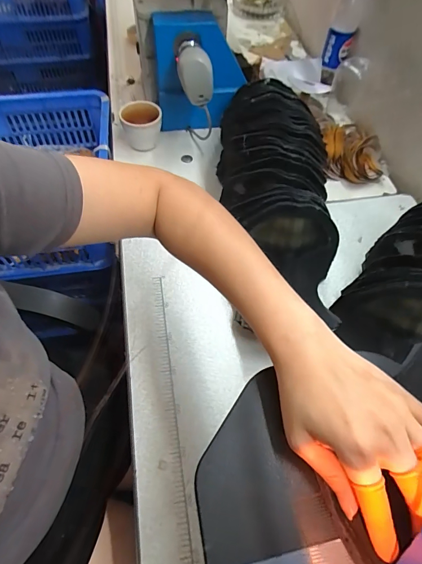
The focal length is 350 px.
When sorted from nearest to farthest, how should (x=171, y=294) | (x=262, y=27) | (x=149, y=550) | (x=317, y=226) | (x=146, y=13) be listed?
(x=149, y=550) → (x=317, y=226) → (x=171, y=294) → (x=146, y=13) → (x=262, y=27)

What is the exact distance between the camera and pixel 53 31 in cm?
124.5

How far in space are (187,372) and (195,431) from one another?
2.93 inches

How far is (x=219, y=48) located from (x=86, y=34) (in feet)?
3.030

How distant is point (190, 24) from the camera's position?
0.592 meters

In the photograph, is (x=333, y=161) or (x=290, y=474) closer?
(x=290, y=474)

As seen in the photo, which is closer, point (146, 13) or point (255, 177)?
point (255, 177)

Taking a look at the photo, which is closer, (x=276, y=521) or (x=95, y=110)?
(x=276, y=521)

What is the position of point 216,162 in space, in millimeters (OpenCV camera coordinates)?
(11, -239, 698)

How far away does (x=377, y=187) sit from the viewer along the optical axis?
0.688m

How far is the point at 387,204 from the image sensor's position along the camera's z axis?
64.1cm

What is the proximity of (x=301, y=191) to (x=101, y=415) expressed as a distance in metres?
0.405

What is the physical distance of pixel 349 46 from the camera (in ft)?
2.495

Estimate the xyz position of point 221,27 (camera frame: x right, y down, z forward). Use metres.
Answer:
(0.020, -0.482, 0.660)

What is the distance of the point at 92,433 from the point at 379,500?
37.7cm

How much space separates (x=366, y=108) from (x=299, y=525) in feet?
2.654

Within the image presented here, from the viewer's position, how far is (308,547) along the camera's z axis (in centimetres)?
22.7

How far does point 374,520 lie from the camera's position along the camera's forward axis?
0.701ft

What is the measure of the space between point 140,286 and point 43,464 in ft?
0.844

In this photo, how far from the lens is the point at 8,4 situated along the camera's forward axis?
117.2 cm

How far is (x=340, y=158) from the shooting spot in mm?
679

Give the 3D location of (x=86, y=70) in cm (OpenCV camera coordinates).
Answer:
(-48.0, -81.5, 134.2)

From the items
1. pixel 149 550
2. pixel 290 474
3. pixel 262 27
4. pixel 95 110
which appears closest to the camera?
pixel 290 474
